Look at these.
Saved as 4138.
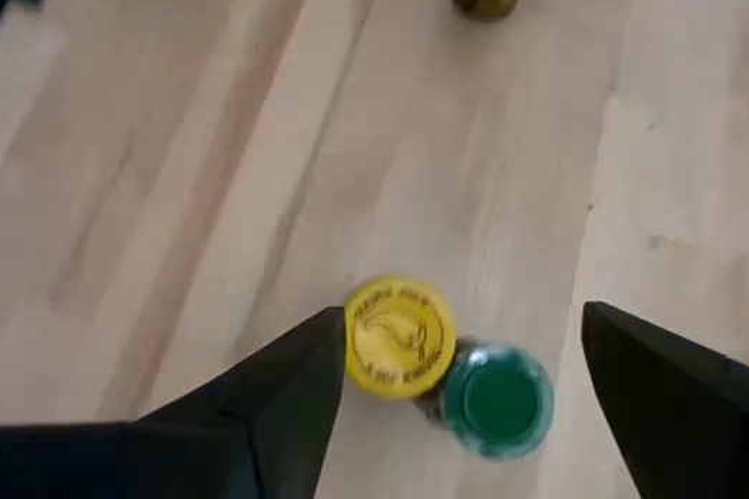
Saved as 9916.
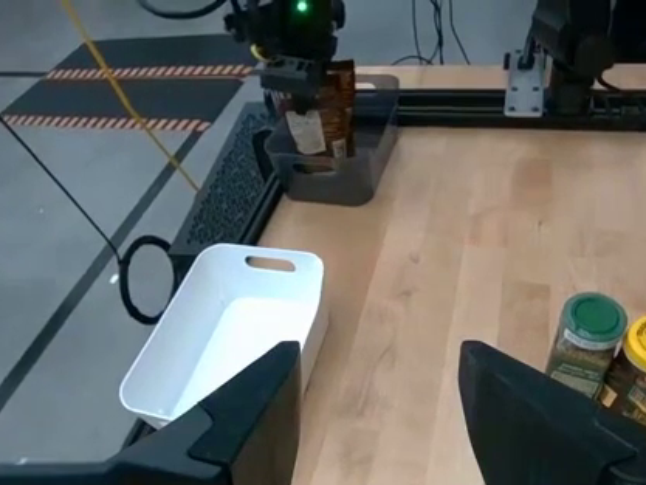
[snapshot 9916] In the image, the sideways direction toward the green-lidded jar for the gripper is right.
